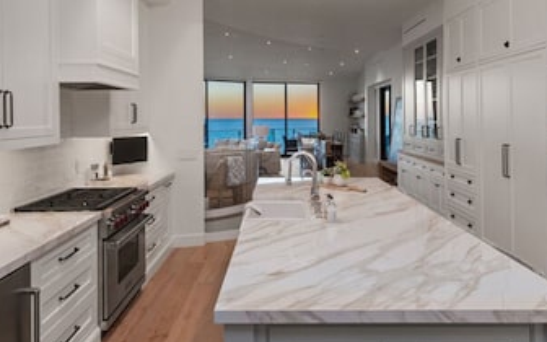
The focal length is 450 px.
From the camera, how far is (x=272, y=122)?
15896 millimetres

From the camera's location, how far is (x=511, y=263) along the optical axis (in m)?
1.73

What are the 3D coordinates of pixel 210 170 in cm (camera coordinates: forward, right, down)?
(555, -80, -3)

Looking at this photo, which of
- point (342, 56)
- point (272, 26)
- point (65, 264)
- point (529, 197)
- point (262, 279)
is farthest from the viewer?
point (342, 56)

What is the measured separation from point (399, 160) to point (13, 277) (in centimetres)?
659

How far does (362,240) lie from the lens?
79.3 inches

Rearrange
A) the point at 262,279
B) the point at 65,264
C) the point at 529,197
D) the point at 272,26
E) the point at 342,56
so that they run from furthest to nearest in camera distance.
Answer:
the point at 342,56 → the point at 272,26 → the point at 529,197 → the point at 65,264 → the point at 262,279

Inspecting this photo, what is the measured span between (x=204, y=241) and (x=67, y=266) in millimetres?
2746

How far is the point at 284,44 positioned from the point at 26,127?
827 centimetres

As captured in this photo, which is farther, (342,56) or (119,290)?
(342,56)

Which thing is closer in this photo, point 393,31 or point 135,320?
point 135,320

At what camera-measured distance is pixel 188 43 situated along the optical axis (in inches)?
182

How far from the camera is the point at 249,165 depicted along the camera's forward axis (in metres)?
5.99

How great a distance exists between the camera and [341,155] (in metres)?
15.1

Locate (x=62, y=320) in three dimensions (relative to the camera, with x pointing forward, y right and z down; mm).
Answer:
(2316, -1093, 753)

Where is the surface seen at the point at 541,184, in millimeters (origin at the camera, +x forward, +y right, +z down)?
(3590, 1978, 74)

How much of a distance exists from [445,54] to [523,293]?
4419mm

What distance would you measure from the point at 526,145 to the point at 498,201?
26.2 inches

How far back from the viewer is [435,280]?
156 cm

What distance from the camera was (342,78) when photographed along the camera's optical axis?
16.0 metres

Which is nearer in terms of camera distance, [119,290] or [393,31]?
[119,290]

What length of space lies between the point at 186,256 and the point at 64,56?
261 cm

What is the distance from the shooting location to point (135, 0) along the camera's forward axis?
3.39 meters
